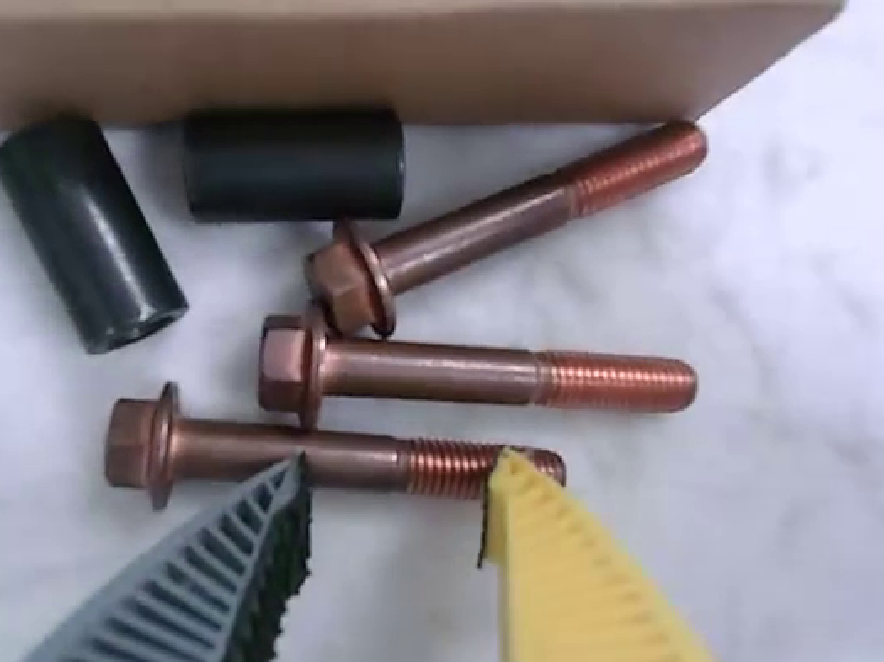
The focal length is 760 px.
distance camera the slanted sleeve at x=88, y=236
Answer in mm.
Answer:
157 mm
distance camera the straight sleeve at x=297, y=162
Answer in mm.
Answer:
160 mm
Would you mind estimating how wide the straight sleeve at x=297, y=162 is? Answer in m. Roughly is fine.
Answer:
0.02 m
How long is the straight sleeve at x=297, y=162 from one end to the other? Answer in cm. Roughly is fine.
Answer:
5 cm
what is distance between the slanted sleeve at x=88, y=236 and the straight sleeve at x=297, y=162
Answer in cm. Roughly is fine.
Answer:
5 cm
